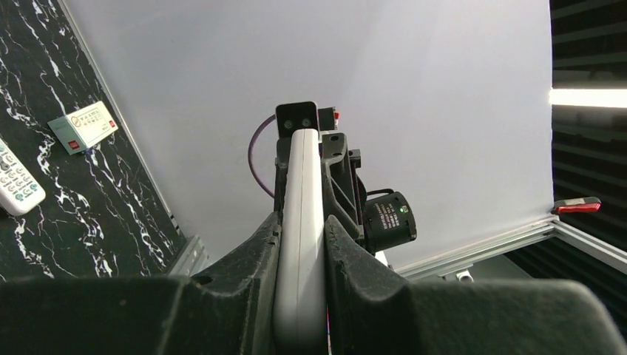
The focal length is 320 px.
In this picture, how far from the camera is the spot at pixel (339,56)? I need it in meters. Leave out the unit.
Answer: 0.707
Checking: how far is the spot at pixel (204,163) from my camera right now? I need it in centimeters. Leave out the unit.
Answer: 77.2
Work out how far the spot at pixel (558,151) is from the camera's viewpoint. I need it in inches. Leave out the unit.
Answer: 101.7
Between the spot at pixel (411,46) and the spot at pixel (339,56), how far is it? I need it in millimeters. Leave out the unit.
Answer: 160
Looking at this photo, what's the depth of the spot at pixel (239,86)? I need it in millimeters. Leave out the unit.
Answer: 722
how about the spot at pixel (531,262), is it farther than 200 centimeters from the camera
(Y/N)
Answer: Y
